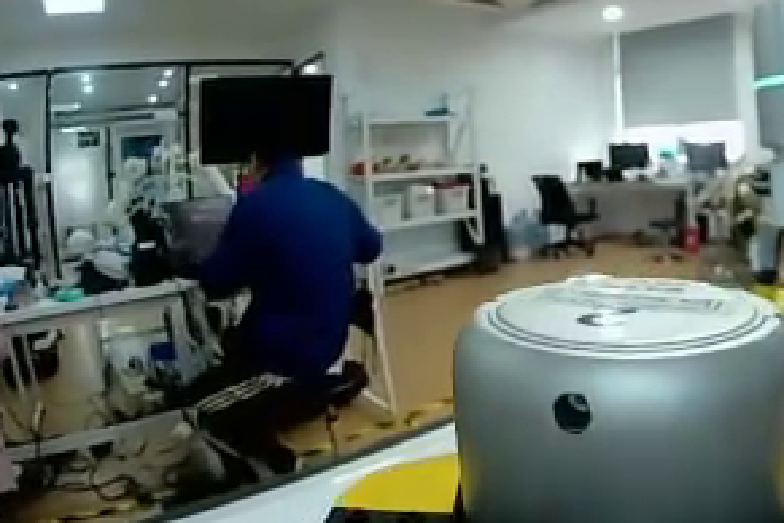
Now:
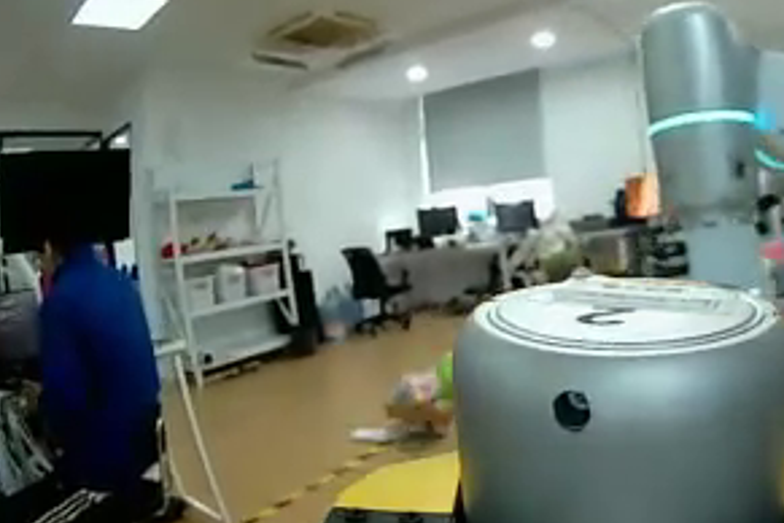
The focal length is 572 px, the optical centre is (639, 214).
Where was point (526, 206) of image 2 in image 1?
[717, 146]
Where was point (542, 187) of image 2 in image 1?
[734, 129]
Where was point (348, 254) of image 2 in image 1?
[538, 181]
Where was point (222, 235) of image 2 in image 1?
[414, 157]
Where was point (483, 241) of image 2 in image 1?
[672, 177]
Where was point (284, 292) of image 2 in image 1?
[472, 213]
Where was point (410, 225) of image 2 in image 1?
[601, 157]
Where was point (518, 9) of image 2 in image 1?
out of view
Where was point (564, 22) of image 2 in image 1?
out of view
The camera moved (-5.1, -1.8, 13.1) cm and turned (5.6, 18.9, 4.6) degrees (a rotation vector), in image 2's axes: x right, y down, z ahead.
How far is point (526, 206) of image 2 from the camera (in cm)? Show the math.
Same point in image 1: (717, 146)
Lens distortion: small
Without the rotation = (717, 146) rotated by (-5.6, -18.9, -4.6) degrees = (523, 204)
Shift in x = 523 - 526 = -3 px, too small to triangulate
Depth ≈ 539.7 cm
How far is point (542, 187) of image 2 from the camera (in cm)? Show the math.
Same point in image 1: (734, 129)
Lens distortion: small
Without the rotation = (734, 129) rotated by (-5.6, -18.9, -4.6) degrees = (539, 186)
Shift in x = 539 - 542 = -3 px, too small to triangulate
Depth ≈ 542.6 cm
